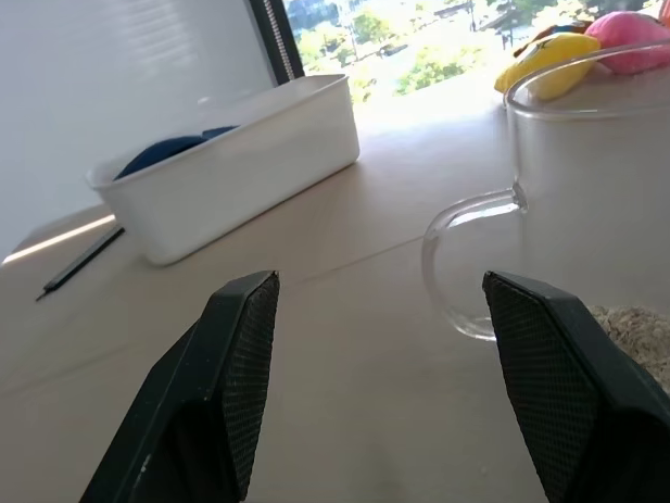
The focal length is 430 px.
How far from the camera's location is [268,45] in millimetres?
860

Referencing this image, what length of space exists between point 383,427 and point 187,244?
9.87 inches

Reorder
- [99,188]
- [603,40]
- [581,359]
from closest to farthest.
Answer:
1. [581,359]
2. [99,188]
3. [603,40]

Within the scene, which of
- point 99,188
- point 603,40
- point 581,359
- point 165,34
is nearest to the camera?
point 581,359

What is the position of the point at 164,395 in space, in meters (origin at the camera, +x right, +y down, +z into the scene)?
(-0.024, 0.021, 0.060)

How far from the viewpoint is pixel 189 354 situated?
66 millimetres

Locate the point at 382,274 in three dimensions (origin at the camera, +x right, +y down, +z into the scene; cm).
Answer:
(2.7, 1.3, 24.0)

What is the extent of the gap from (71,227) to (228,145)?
1.055 feet

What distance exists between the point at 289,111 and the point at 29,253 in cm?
37.5

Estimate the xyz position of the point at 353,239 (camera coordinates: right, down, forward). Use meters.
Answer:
(0.012, -0.008, 0.287)

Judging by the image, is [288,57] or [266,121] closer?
[266,121]

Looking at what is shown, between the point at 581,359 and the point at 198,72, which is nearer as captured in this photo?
the point at 581,359

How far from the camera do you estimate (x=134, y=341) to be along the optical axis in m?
0.269

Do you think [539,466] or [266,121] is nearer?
[539,466]

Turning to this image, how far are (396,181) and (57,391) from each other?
0.913 ft

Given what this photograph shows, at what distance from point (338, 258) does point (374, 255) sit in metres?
0.025

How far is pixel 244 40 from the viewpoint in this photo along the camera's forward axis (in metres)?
0.830

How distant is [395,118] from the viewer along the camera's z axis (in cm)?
50.8

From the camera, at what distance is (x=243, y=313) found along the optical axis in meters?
0.074

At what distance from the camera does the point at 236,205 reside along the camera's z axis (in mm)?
363

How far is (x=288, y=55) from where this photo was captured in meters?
0.880

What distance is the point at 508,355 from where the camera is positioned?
0.290 ft
